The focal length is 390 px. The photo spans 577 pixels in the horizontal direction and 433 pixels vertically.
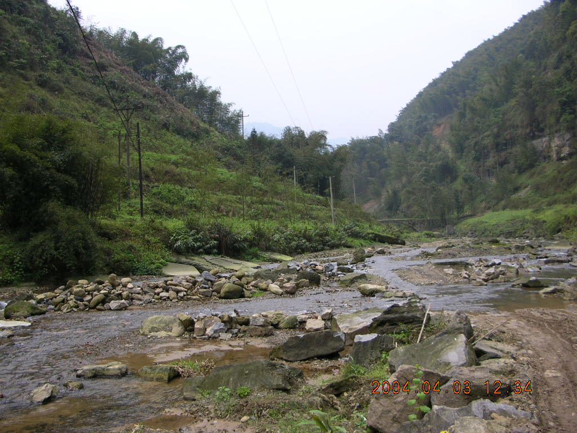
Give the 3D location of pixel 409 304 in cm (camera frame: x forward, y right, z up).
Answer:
(761, 238, -173)

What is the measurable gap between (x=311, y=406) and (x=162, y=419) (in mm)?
1544

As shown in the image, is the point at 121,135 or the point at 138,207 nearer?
the point at 138,207

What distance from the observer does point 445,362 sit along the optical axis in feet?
13.5

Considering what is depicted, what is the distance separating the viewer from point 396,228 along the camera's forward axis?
55000mm

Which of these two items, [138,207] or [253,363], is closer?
[253,363]

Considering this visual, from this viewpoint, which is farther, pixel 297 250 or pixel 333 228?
pixel 333 228

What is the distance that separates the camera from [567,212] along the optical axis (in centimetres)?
3516

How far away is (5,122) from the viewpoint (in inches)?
523

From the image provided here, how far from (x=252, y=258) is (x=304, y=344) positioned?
1621 centimetres

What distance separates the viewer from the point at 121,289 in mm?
11445

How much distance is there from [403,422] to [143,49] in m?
68.4

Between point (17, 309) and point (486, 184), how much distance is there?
70.0 m

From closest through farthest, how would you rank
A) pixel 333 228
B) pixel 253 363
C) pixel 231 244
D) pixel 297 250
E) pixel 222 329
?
1. pixel 253 363
2. pixel 222 329
3. pixel 231 244
4. pixel 297 250
5. pixel 333 228

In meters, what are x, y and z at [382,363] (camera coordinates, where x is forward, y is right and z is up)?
(5.02, 1.21, -1.91)

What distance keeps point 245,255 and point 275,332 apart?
14.4 meters

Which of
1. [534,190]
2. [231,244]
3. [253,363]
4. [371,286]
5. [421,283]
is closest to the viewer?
[253,363]

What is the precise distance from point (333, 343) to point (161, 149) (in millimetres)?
36462

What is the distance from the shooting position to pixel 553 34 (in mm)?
62375

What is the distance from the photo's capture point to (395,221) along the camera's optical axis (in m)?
67.8

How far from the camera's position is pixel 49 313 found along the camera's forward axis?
9.66 meters

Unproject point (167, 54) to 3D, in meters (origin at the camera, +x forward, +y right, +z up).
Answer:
(63.62, -19.91, 26.57)

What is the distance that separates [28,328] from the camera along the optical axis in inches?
319
